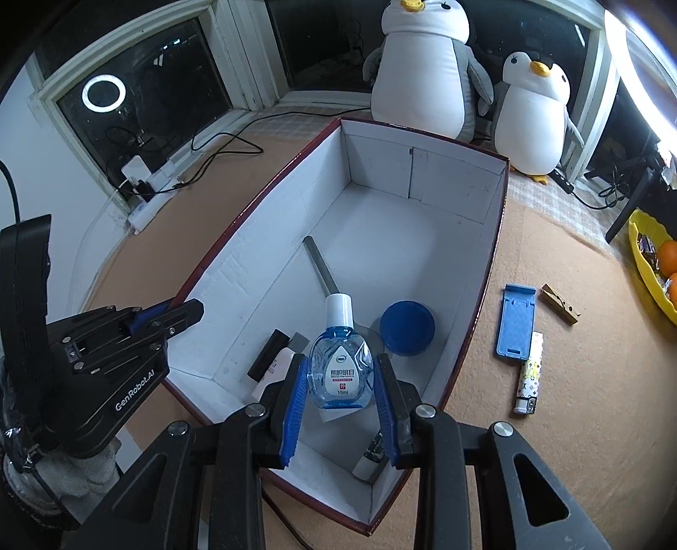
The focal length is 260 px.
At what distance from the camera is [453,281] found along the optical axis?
24.8cm

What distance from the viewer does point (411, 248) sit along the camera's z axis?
27.3cm

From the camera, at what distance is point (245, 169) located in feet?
1.292

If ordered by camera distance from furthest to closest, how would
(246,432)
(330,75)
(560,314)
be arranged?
(330,75)
(560,314)
(246,432)

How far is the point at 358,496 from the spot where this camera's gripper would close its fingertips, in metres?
0.096

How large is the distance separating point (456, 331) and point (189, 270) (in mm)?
318

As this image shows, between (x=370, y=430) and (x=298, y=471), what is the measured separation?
0.083 meters

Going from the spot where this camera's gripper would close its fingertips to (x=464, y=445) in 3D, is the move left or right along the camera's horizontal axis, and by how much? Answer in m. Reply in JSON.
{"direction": "right", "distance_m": 0.038}

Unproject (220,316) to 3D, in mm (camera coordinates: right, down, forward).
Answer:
(-107, 20, 218)

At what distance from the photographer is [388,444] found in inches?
2.88

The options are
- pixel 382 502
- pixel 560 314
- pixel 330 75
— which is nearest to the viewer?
pixel 382 502

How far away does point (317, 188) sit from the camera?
27.1 cm

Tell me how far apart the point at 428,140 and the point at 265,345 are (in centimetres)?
25.6

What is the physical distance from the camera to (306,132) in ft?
1.394

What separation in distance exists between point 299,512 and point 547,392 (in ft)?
0.849

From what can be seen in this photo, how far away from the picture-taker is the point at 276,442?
68 mm

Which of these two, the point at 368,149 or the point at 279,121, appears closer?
the point at 368,149

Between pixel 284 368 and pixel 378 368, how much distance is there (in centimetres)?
12.9

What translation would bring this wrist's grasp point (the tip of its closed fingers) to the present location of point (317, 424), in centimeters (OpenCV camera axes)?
(-2.0, 7.6, 7.6)

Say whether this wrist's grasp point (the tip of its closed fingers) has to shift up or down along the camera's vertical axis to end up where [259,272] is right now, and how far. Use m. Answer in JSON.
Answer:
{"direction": "up", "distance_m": 0.058}

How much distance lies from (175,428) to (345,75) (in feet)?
2.116

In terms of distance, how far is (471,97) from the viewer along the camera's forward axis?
0.274m

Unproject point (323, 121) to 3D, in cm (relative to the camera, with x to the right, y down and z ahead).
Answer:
(-3.1, -34.5, 44.1)

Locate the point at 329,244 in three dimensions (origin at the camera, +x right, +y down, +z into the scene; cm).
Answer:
(-1.0, -5.5, 28.8)

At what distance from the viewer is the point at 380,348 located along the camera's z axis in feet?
0.737

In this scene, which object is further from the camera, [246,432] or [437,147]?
[437,147]

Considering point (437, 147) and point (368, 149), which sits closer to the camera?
point (437, 147)
